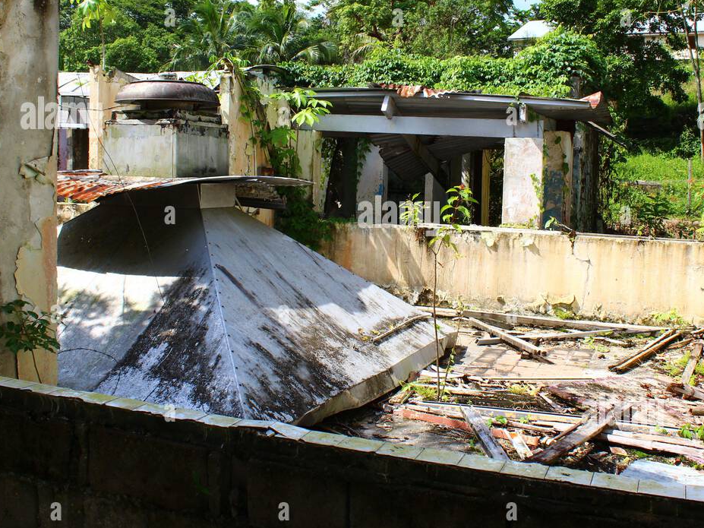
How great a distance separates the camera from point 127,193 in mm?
8561

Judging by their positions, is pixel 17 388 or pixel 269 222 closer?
pixel 17 388

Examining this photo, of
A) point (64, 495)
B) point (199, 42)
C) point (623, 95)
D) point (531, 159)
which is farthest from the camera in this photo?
point (199, 42)

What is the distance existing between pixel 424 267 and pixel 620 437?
20.4 feet

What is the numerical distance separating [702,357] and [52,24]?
8515 millimetres

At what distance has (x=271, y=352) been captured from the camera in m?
7.16

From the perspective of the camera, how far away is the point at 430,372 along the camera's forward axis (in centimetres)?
906

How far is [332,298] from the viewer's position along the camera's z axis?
9.04 meters

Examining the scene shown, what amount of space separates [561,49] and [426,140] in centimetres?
405

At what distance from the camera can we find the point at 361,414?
7.64 meters

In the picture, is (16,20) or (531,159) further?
(531,159)

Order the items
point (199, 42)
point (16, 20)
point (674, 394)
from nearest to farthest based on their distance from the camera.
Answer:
point (16, 20) → point (674, 394) → point (199, 42)

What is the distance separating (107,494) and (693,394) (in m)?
6.74

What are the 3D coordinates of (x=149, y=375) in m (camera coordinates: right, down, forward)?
(-1.86, 1.02, 6.73)

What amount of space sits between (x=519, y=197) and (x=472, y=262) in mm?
1935

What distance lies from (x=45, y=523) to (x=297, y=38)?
2799cm

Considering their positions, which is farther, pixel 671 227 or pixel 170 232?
pixel 671 227

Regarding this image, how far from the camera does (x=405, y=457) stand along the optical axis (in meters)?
2.97

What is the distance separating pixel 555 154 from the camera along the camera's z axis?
1348 cm

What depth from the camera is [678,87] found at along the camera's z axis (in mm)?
25346

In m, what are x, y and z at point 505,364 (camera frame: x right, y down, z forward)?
(2.08, 1.36, 9.60)

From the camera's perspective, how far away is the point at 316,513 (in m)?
3.14

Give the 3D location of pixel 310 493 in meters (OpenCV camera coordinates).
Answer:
(-0.18, 1.00, 3.15)
